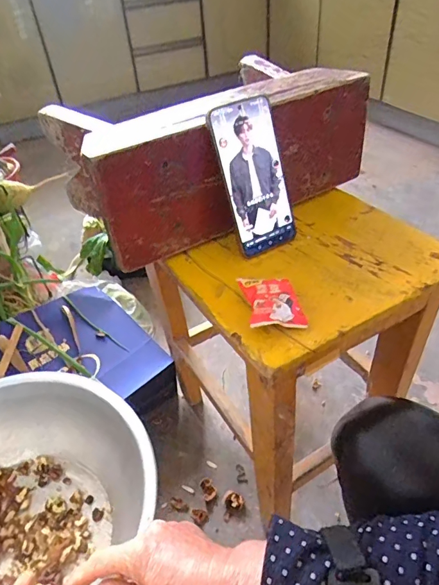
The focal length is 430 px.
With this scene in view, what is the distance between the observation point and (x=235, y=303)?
0.431 meters

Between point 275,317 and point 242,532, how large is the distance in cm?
50.6

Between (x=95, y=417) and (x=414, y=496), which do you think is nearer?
(x=414, y=496)

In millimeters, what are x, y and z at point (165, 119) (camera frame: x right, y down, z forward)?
(-60, -190, 467)

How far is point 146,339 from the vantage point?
0.874 m

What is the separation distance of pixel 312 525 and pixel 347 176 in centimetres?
57.1

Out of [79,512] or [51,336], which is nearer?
[79,512]

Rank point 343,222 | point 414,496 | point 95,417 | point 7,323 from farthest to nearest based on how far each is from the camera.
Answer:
1. point 7,323
2. point 95,417
3. point 343,222
4. point 414,496

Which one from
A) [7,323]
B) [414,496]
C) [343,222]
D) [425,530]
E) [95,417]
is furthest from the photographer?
[7,323]

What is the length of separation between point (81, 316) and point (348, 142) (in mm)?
619

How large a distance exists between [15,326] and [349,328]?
2.102 ft

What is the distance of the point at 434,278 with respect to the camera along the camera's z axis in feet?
1.461

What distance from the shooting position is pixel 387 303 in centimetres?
42.1

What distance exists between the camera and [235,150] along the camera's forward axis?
44.7 cm

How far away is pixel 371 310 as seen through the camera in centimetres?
41.4

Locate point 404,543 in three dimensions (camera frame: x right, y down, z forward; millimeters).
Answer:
(134, 183, 310)

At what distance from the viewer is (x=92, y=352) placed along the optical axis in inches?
33.84

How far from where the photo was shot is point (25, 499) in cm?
58.1

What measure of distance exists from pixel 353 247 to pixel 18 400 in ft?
1.642

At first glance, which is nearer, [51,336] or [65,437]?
[65,437]

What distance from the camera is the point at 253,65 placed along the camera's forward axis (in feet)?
2.217

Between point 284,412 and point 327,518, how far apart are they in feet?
1.304

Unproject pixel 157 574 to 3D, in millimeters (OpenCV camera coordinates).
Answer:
(-45, 206, 311)
